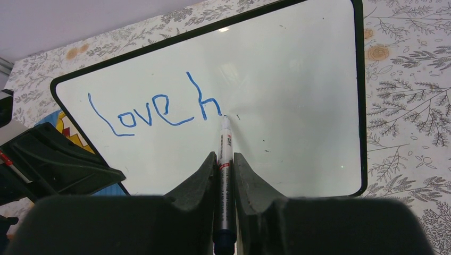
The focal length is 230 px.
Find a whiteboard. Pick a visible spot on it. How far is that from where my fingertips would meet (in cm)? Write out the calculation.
Where the fingertips would meet: at (226, 158), depth ≈ 14.9 cm
Whiteboard: at (268, 67), depth ≈ 18.5 cm
Forward = object depth - fingertip depth = 18.5 - 14.9 = 3.6 cm
Right of the fingertips ≈ 3.3 cm
Down from the fingertips ≈ -6.9 cm
Distance = √(forward² + right² + down²) = √(3.6² + 3.3² + (-6.9)²) = 8.5 cm
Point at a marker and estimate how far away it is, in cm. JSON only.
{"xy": [224, 224], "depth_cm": 9.1}
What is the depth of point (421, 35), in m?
0.323
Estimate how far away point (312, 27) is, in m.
0.164
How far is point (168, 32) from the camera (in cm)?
50.3
